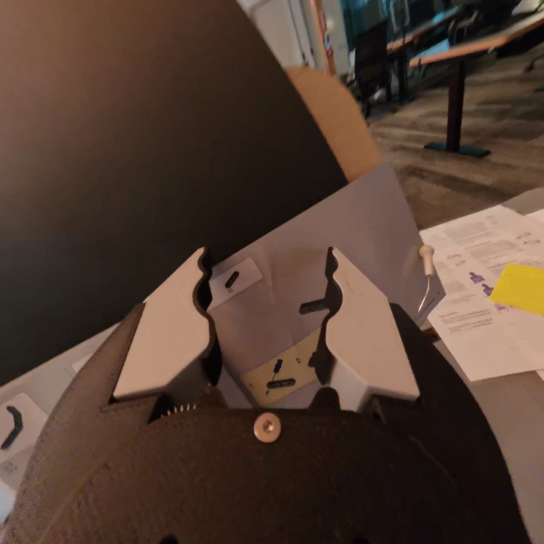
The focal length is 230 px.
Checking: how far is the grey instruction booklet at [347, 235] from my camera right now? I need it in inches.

6.3

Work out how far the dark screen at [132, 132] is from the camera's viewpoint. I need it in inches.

5.7

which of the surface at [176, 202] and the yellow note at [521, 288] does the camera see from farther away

yellow note at [521, 288]

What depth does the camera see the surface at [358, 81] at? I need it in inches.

118.0

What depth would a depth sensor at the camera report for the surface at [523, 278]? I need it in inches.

12.3

